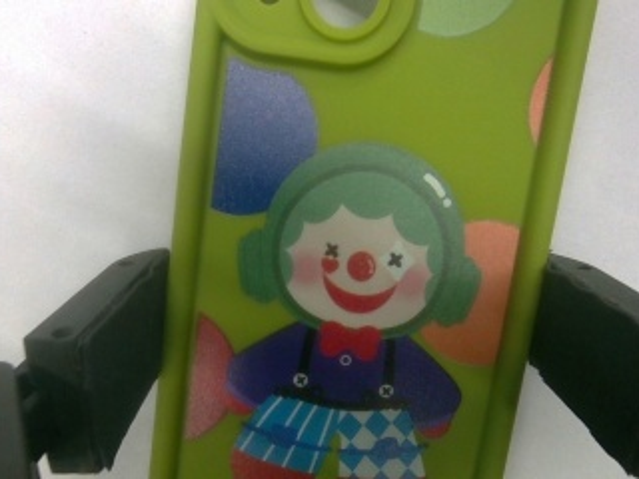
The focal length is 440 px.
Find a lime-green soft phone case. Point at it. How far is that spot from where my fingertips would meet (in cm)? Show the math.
Where the fingertips would meet: pixel (339, 264), depth ≈ 11.2 cm
Lime-green soft phone case: pixel (372, 172), depth ≈ 7.7 cm
Ahead = object depth - fingertip depth = 7.7 - 11.2 = -3.5 cm
Right of the fingertips ≈ 0.3 cm
Down from the fingertips ≈ -1.8 cm
Distance = √(ahead² + right² + down²) = √((-3.5)² + 0.3² + (-1.8)²) = 3.9 cm
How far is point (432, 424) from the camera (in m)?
0.082
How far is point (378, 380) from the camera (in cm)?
8.1
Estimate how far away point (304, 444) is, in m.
0.083
